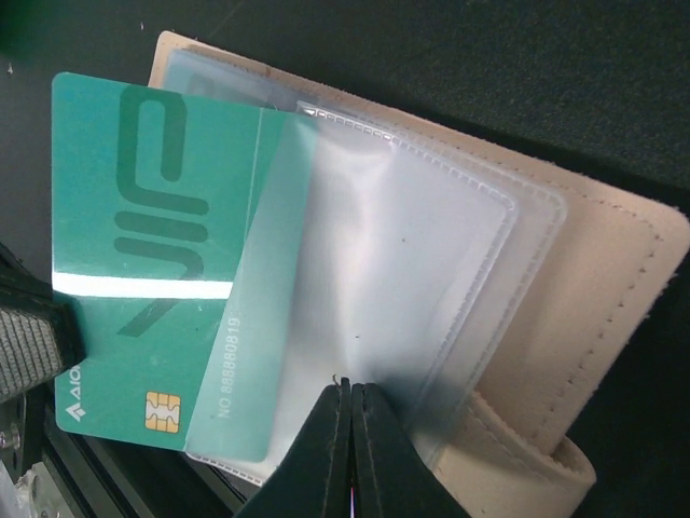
Query: Say the depth of pixel (268, 103). Use a full sentence.
Result: The camera is separated from pixel (268, 103) by 104 millimeters.
Query: Say the depth of pixel (539, 77). Use a full sentence.
Result: The camera is separated from pixel (539, 77) by 74 millimeters.
Query: Say the depth of pixel (534, 453). Use a full sentence.
Result: The camera is separated from pixel (534, 453) by 67 millimeters.
Query: Say the depth of pixel (410, 295). Use a full sentence.
Result: The camera is separated from pixel (410, 295) by 81 millimeters.
Query: Say the depth of pixel (620, 207). Use a full sentence.
Result: The camera is separated from pixel (620, 207) by 61 millimeters.
Query: Say the depth of pixel (242, 496). Use a full sentence.
Result: The camera is separated from pixel (242, 496) by 153 millimeters.
Query: Tell me the distance from the viewpoint to pixel (375, 90). Use a full sentence.
Result: The camera sees pixel (375, 90) at a depth of 95 millimeters.
Query: Let me check the distance from pixel (620, 207) to pixel (534, 453). Use a full sentence.
Result: The straight-line distance between pixel (620, 207) and pixel (534, 453) is 41 millimeters.
